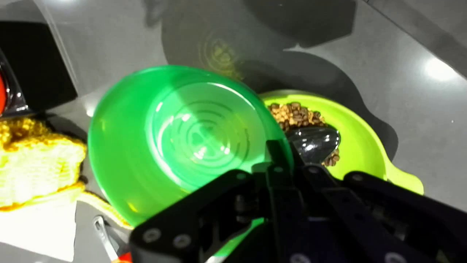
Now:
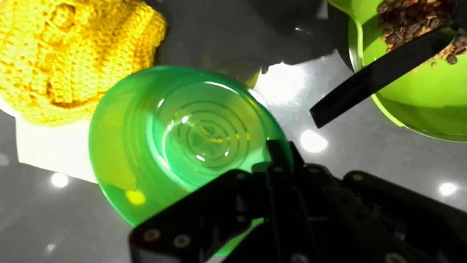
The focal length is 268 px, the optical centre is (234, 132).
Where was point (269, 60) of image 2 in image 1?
hidden
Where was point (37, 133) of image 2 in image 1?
out of view
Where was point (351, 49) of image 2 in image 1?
hidden
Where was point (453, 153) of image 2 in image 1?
hidden
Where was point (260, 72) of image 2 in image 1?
hidden
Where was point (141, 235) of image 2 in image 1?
on the gripper
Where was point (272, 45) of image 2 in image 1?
hidden
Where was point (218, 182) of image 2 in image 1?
on the gripper
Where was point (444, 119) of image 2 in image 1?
hidden
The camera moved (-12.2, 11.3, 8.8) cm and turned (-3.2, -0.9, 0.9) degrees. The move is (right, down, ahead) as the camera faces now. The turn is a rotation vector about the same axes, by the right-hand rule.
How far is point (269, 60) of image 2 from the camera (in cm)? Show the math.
In image 1: hidden, so can't triangulate
Depth ≈ 29.0 cm
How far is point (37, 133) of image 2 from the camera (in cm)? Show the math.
In image 1: out of view, so can't triangulate
Depth ≈ 35.7 cm
